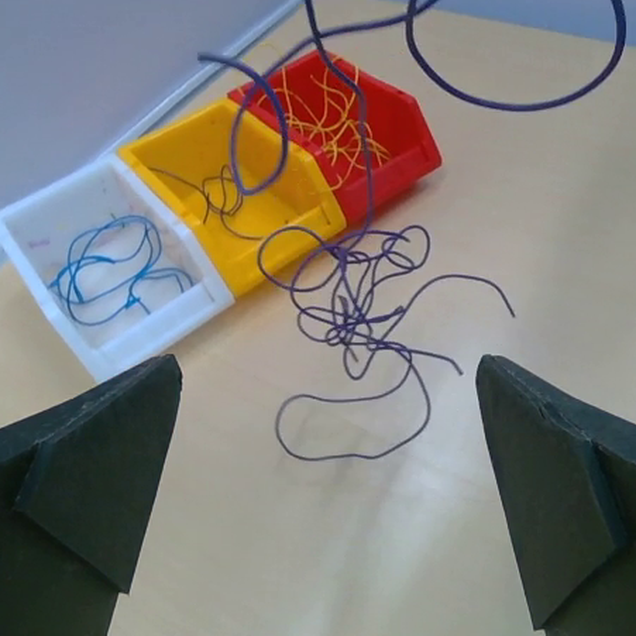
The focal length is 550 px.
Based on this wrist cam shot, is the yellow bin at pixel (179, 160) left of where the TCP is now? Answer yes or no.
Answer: yes
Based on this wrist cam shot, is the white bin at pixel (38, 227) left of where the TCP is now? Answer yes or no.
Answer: yes
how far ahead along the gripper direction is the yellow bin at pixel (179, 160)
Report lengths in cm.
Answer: 36.5cm
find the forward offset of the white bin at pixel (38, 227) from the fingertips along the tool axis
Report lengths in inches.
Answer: 10.8in
